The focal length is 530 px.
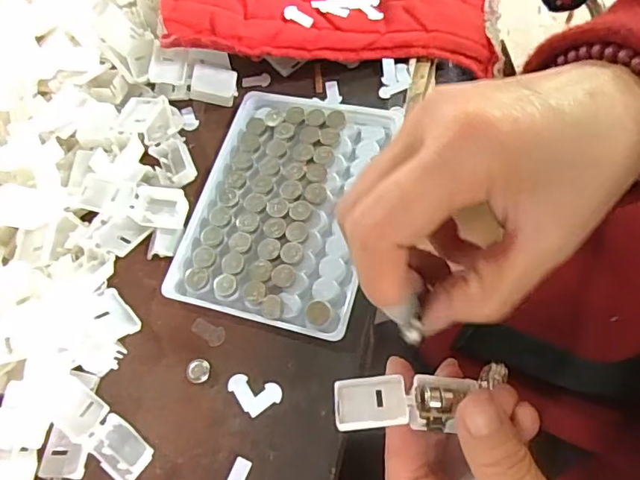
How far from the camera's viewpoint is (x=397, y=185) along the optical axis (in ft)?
0.535

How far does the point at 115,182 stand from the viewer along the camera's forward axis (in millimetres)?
279

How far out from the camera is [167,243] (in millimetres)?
275

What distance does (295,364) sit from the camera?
245 mm

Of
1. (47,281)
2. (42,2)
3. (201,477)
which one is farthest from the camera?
(42,2)

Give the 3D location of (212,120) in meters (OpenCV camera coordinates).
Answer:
(-0.063, -0.071, 0.312)

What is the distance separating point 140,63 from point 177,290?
144 mm

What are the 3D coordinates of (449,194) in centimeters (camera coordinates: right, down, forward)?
(3.9, -1.4, 16.0)

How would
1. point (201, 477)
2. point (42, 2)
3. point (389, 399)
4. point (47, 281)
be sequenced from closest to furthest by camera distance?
1. point (389, 399)
2. point (201, 477)
3. point (47, 281)
4. point (42, 2)

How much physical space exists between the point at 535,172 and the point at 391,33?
0.179 m

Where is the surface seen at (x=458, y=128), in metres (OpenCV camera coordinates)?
(0.041, -0.033, 0.158)

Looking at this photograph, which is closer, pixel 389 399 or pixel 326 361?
pixel 389 399

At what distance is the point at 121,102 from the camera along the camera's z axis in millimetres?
318

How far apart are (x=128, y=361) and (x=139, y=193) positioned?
0.086 metres

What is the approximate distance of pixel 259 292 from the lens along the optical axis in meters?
0.254

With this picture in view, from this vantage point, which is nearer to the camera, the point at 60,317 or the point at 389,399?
the point at 389,399

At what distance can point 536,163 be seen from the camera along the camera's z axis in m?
0.163

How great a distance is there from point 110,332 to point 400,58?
0.717 ft

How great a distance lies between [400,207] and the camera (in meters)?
0.159

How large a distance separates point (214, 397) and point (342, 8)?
9.21 inches

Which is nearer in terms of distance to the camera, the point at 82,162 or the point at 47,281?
the point at 47,281

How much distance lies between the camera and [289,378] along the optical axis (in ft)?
0.798

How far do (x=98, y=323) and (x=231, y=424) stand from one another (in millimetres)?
81
